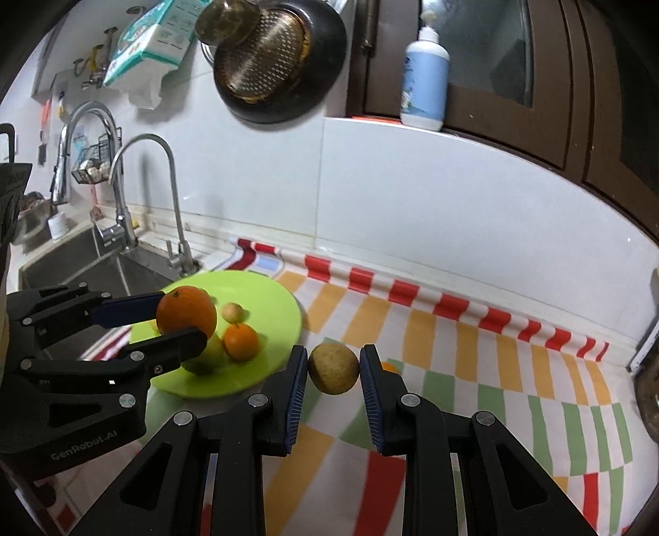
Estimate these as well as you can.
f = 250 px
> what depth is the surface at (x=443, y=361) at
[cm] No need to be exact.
28
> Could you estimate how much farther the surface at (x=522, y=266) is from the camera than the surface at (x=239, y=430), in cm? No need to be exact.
23
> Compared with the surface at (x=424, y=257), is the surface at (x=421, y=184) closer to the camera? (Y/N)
Y
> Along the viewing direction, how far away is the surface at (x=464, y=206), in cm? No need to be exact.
29
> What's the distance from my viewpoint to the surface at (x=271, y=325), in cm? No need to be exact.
30
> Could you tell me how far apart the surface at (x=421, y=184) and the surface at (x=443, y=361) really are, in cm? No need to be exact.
22
